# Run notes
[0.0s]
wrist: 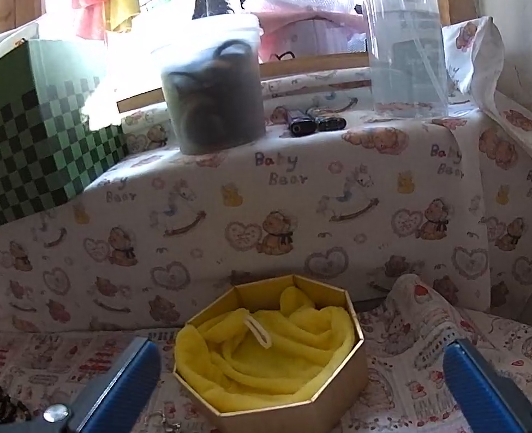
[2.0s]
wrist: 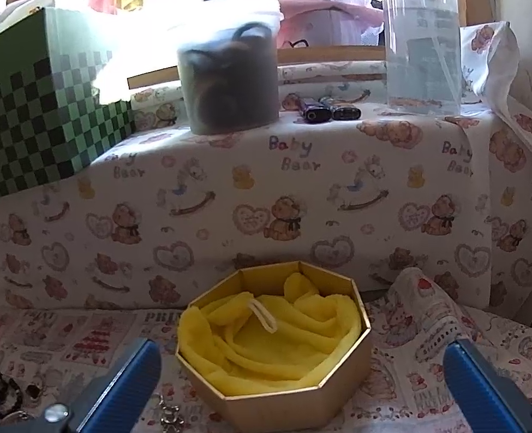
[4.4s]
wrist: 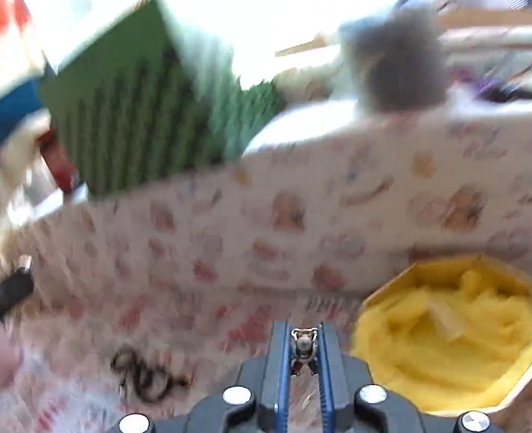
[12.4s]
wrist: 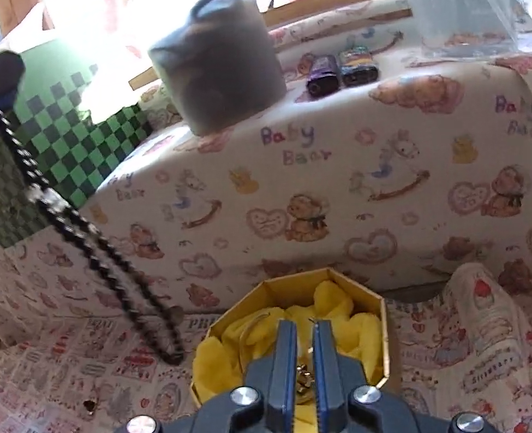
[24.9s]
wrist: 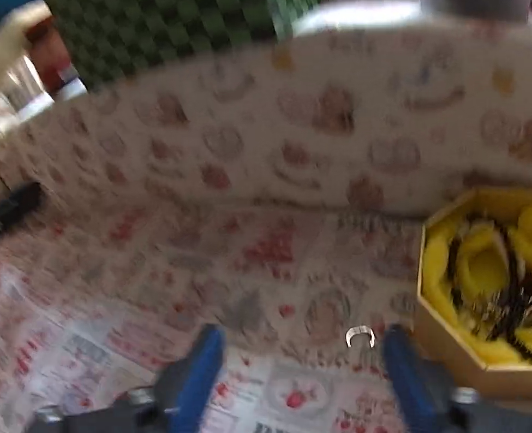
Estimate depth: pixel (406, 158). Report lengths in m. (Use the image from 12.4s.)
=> The estimated depth of pixel (406, 158) from the camera is 0.173 metres.
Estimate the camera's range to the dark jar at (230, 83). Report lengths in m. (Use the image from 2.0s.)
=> In camera coordinates, the dark jar at (230, 83) has a depth of 0.239 metres.
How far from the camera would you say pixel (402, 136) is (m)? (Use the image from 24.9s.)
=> The camera sees pixel (402, 136) at a depth of 0.199 metres.
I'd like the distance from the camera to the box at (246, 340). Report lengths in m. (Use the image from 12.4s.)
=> The depth at the box at (246, 340) is 0.208 metres.
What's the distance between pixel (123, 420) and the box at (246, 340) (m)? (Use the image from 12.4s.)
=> Taking depth into account, pixel (123, 420) and the box at (246, 340) are 0.140 metres apart.
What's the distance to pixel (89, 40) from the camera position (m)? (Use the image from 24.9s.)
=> Looking through the camera, pixel (89, 40) is about 0.198 metres away.
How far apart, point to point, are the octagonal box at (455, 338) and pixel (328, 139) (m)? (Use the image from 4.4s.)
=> Taking depth into account, the octagonal box at (455, 338) and pixel (328, 139) are 0.155 metres apart.
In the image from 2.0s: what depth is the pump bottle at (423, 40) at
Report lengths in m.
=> The pump bottle at (423, 40) lies at roughly 0.239 metres from the camera.
